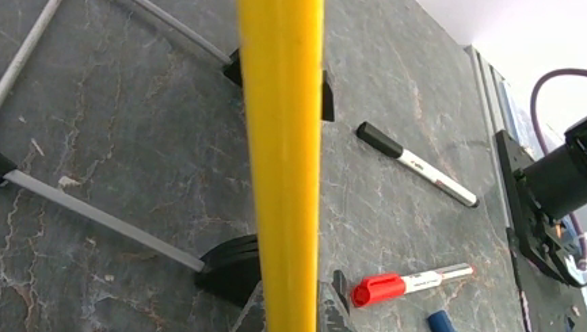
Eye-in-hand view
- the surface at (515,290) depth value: 46.4 cm
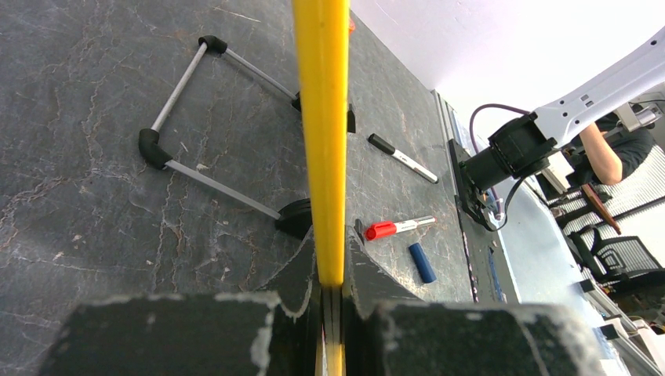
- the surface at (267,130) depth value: 29.6 cm
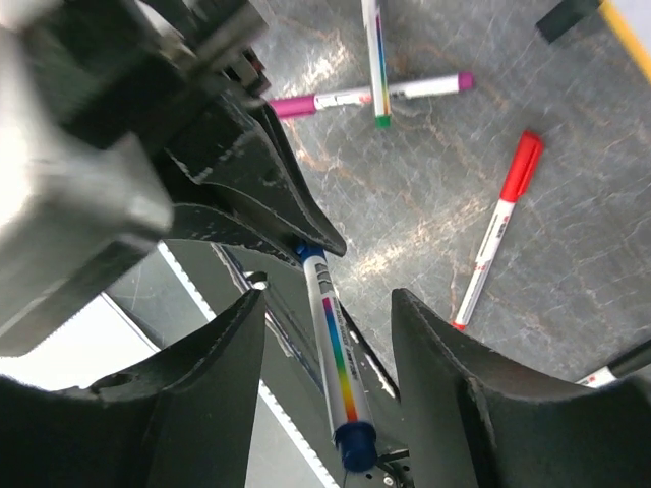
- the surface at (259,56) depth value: 30.4 cm
